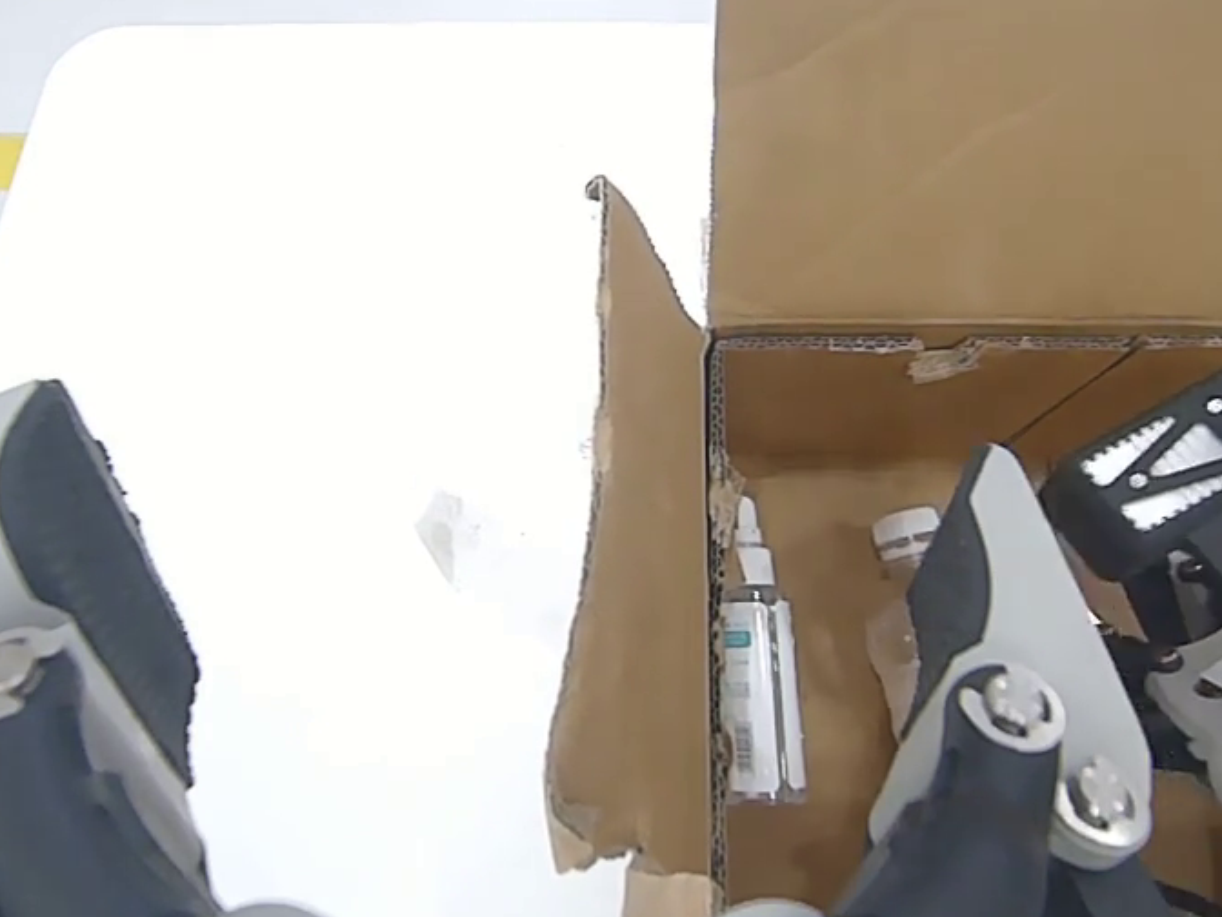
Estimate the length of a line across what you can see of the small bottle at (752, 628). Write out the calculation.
True size ~ 14.0 cm
Endpoints: (740, 503), (769, 804)
Apparent size = sqrt((769 - 740)**2 + (804 - 503)**2) = 302 px
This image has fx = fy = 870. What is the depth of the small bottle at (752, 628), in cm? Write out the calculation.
Depth = focal length * true size / apparent size = 870 * 14.0 / 302 = 40.3 cm
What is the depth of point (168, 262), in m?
0.541
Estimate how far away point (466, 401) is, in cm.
49.3
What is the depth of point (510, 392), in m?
0.491
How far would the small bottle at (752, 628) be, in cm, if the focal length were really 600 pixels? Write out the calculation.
Depth = focal length * true size / apparent size = 600 * 14.0 / 302 = 27.8 cm
